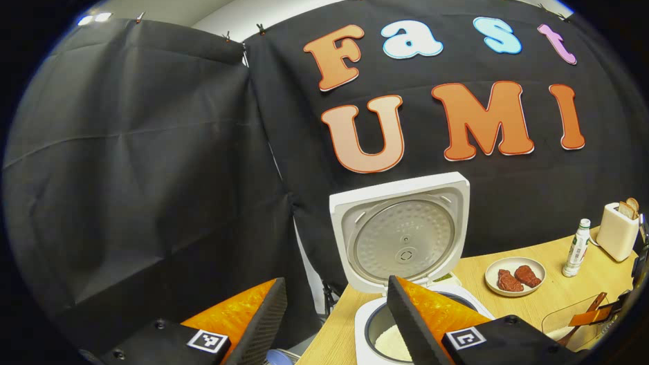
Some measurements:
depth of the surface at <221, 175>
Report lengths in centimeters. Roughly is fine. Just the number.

74

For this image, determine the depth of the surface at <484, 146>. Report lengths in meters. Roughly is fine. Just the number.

0.60

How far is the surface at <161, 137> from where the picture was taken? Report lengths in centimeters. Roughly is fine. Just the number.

53

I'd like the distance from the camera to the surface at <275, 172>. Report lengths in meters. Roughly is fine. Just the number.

1.04

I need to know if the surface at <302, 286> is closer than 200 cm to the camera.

yes

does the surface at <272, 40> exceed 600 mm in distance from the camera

yes

